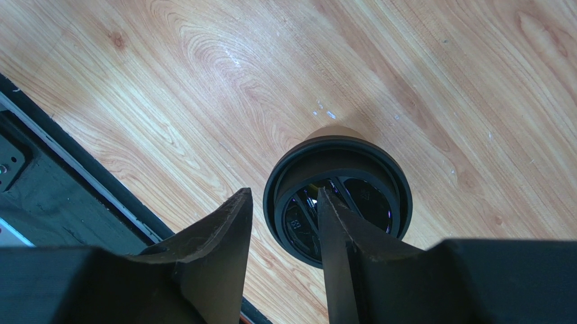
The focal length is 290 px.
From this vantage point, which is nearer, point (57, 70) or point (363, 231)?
point (363, 231)

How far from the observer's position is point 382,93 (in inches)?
9.31

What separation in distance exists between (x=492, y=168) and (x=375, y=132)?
0.102 metres

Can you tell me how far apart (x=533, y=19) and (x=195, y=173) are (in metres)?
0.300

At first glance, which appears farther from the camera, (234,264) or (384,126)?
(384,126)

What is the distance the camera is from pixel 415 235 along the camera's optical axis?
0.276 m

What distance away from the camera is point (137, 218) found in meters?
0.326

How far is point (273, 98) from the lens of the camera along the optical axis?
25.2 cm

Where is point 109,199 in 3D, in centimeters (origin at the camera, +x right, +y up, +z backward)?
(-19.6, -4.3, -32.4)

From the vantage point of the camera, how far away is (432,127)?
240 mm

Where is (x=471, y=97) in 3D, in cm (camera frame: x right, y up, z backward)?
(14.7, 5.0, -22.7)

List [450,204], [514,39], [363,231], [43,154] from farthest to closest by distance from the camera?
[43,154], [450,204], [514,39], [363,231]

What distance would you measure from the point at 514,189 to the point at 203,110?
0.280m

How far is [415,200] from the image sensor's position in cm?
26.3

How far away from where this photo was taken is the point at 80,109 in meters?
0.285

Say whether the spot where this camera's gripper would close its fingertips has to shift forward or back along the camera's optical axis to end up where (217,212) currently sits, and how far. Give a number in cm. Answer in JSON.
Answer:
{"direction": "back", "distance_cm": 4.2}

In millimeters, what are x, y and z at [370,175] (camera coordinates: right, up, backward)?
(43, -7, -146)

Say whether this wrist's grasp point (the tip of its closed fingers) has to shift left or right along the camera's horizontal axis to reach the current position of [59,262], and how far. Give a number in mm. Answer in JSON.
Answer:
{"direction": "left", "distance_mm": 25}

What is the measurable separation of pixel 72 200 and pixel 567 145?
47.6cm

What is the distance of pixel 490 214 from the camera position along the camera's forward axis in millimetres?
257

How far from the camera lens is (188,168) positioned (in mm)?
289

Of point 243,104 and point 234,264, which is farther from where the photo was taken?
point 243,104

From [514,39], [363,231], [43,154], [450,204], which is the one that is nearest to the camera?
[363,231]

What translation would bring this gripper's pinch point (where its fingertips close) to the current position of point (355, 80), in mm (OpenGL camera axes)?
(58, 82, -87)

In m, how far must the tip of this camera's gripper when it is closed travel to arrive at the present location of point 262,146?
0.125

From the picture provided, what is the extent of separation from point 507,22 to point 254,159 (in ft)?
0.730

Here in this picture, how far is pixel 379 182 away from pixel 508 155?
165mm
